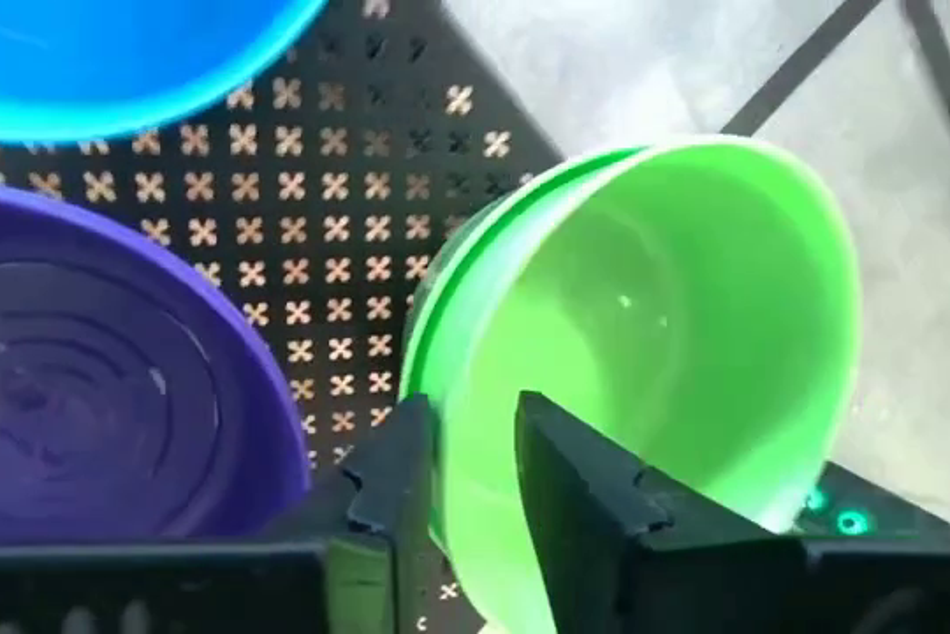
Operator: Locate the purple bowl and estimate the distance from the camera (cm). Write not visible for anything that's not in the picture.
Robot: (44, 388), 14 cm
